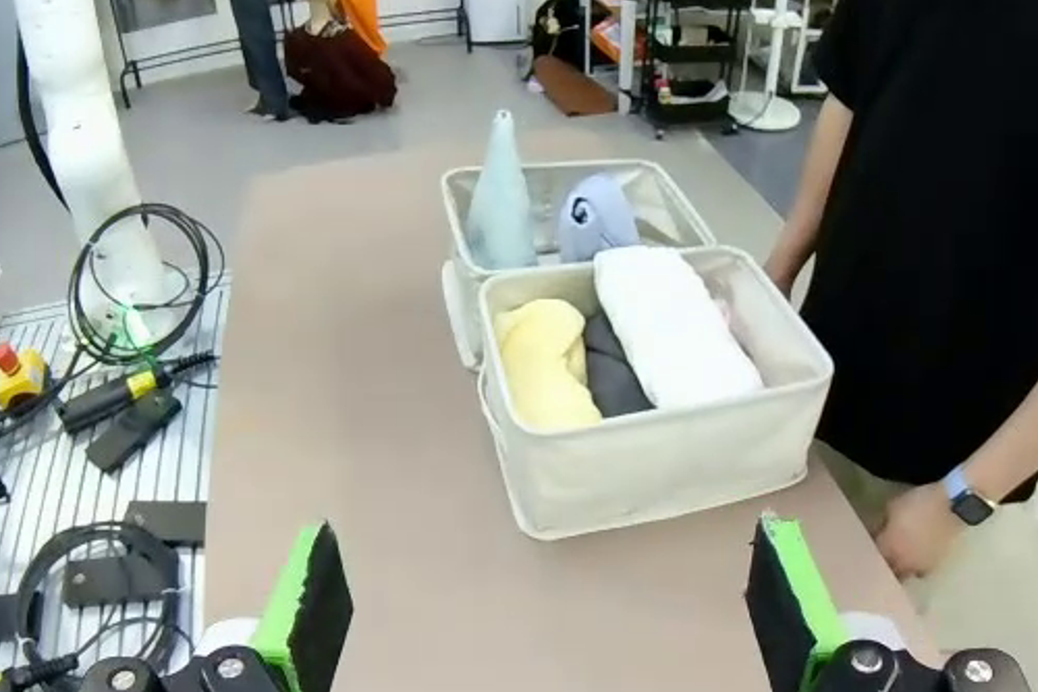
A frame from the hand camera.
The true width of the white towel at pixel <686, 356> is 9 centimetres.
